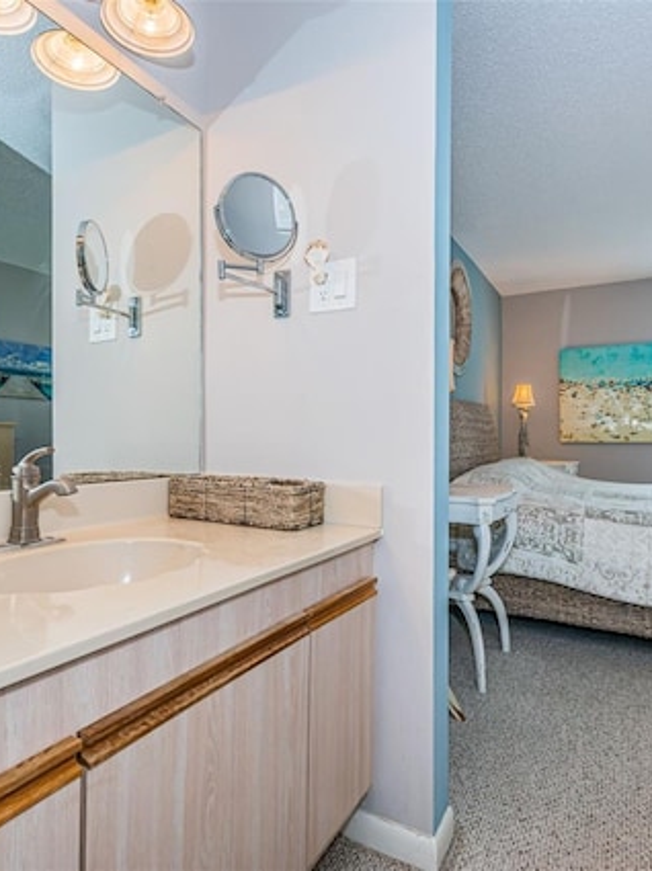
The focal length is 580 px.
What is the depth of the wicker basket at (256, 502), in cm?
143.9
